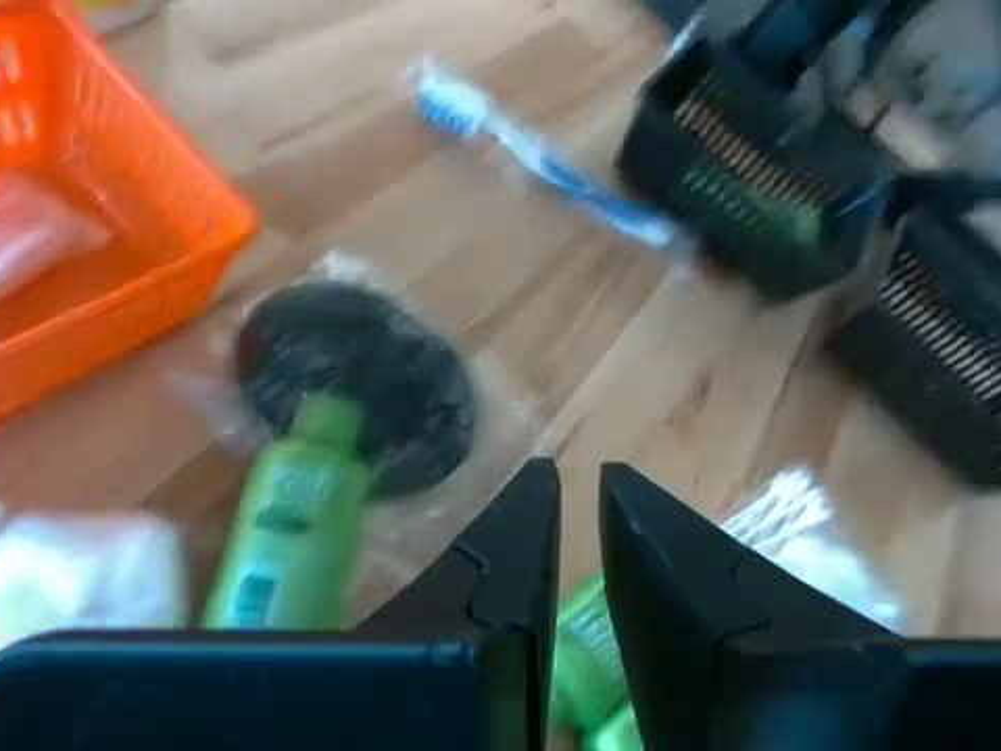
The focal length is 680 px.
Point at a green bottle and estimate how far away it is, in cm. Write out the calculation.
Location: (290, 555)
Edges: (240, 501), (359, 539)
Size in pixels = √((359 - 240)² + (539 - 501)²) = 125 px
True size ≈ 3.9 cm
Depth = focal length · true size / size in pixels = 680 · 3.9 / 125 = 21.2 cm
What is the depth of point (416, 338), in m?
0.27
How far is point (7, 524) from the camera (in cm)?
18.3
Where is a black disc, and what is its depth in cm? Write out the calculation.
Location: (332, 341)
Edges: (251, 315), (468, 449)
Size in pixels = √((468 - 251)² + (449 - 315)²) = 255 px
True size ≈ 9.7 cm
Depth = focal length · true size / size in pixels = 680 · 9.7 / 255 = 25.9 cm
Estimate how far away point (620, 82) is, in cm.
44.7
